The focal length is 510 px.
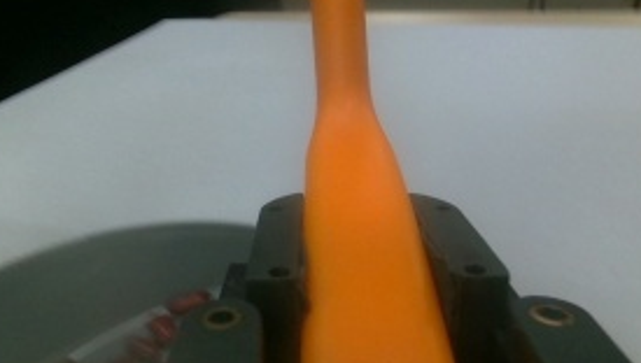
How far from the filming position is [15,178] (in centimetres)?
30.8

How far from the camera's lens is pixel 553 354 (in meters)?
0.062

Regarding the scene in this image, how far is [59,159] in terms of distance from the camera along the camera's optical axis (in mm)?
321

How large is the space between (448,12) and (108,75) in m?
1.210

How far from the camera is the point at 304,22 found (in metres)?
0.491

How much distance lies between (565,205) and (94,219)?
22.2cm

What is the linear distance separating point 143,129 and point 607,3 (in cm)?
129.4

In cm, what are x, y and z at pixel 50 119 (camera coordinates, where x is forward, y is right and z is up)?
(38.0, -20.5, 4.7)

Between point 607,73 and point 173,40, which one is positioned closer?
point 607,73

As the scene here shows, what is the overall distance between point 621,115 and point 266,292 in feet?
0.835

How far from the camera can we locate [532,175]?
0.233 metres

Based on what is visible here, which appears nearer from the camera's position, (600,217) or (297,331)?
(297,331)

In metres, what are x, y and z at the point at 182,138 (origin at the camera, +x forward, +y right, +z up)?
(0.321, -0.088, 0.027)

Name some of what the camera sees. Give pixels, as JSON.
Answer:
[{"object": "orange handle", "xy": [346, 161]}]

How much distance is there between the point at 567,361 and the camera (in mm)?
61

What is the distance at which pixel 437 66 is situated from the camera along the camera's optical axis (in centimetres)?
35.5

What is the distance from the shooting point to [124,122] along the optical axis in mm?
357

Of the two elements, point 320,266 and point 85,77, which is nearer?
point 320,266
